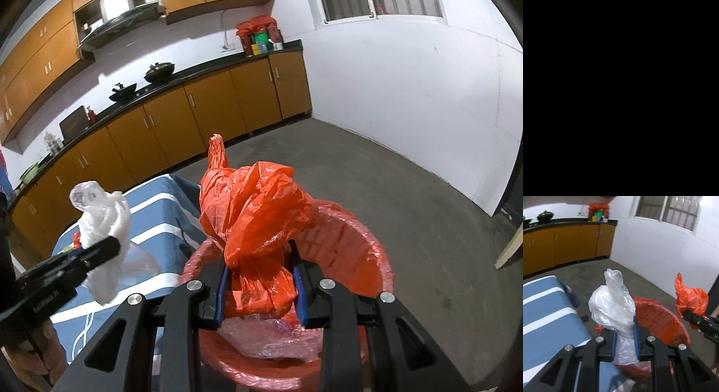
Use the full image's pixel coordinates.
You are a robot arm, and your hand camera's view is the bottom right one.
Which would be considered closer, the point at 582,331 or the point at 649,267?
the point at 582,331

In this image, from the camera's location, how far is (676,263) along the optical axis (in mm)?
1185

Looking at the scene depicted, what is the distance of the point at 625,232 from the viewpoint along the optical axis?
1628 mm

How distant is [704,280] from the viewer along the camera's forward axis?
0.962 meters

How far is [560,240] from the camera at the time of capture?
47.97 inches

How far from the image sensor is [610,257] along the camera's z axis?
82.74 inches

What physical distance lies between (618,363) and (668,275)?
1.464 metres

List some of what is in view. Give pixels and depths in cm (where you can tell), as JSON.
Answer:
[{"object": "blue striped table", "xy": [542, 319], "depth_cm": 22.9}, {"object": "clear plastic bag", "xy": [612, 306]}]

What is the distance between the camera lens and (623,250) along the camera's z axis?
5.892 ft

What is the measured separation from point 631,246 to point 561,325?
5.639 ft

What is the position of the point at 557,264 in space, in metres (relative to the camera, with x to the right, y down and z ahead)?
(-1.063, -0.492, 1.407)

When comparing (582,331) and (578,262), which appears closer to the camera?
(582,331)

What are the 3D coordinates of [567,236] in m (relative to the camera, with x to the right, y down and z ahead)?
(-0.852, -0.891, 1.252)

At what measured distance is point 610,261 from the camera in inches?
80.15

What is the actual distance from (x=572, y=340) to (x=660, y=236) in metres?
1.535

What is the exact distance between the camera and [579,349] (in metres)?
0.068

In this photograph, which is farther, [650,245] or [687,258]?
[650,245]

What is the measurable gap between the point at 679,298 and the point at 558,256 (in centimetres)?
174.2
